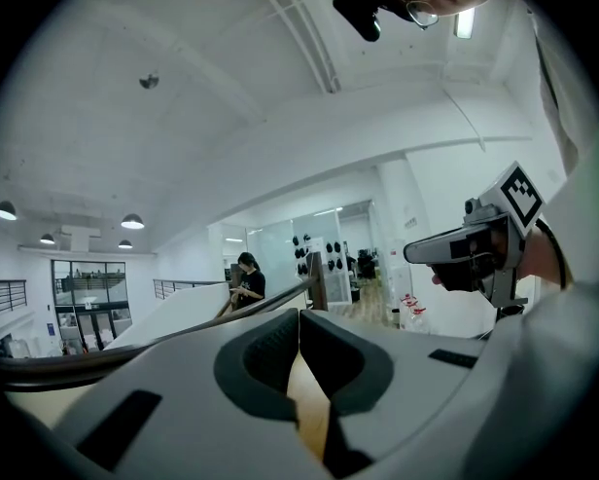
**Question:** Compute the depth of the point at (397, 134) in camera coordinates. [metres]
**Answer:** 1.207 metres

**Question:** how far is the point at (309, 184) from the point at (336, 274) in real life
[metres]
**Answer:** 2.299 metres

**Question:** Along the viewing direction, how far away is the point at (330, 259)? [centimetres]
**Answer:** 345.0 centimetres

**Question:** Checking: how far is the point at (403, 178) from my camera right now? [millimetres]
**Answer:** 1591 millimetres

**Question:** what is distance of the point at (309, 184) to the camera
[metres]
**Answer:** 1.809 metres

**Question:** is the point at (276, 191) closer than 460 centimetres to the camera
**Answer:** yes

